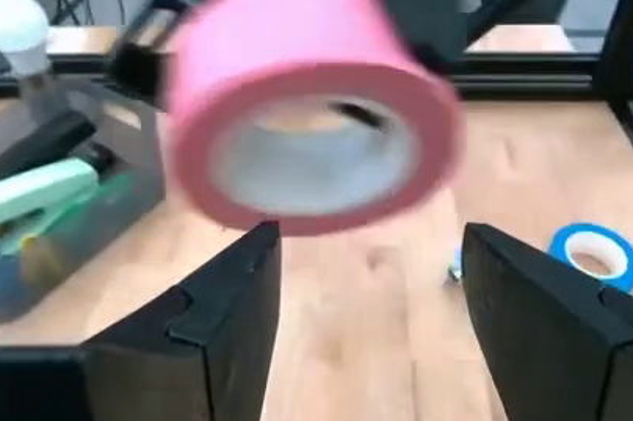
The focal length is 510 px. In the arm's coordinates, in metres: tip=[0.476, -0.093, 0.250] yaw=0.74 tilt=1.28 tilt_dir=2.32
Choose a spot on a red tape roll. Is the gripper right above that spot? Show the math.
Red tape roll: at (287, 43)
Going straight down, the gripper lands at: (367, 237)
Offset right in the image ≈ -0.014 m
Offset up in the image ≈ 0.002 m
Image right, in the arm's axes = (cos(yaw), sin(yaw)) = (cos(0.74), sin(0.74)) = (0.738, 0.674)
Image up, in the arm's axes = (-sin(yaw), cos(yaw)) = (-0.674, 0.738)
Move = offset right × image right + offset up × image up = -0.014 × (0.738, 0.674) + 0.002 × (-0.674, 0.738) = (-0.012, -0.008) m
Goal = tip + move = (0.476, -0.093) + (-0.012, -0.008) = (0.464, -0.101) m
Length of the move = √((-0.012)² + (-0.008)²) = 0.014 m
Lined up (within 0.02 m)? 0.014 < 0.02, so yes
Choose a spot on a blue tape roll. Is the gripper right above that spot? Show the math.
Blue tape roll: at (578, 238)
Going straight down, the gripper lands at: (367, 237)
Offset right in the image ≈ 0.180 m
Offset up in the image ≈ 0.189 m
Image right, in the arm's axes = (cos(yaw), sin(yaw)) = (cos(0.74), sin(0.74)) = (0.738, 0.674)
Image up, in the arm's axes = (-sin(yaw), cos(yaw)) = (-0.674, 0.738)
Move = offset right × image right + offset up × image up = 0.180 × (0.738, 0.674) + 0.189 × (-0.674, 0.738) = (0.005, 0.261) m
Goal = tip + move = (0.476, -0.093) + (0.005, 0.261) = (0.481, 0.168) m
Length of the move = √(0.005² + 0.261²) = 0.261 m
Lined up (within 0.02 m)? 0.261 ≥ 0.02, so no
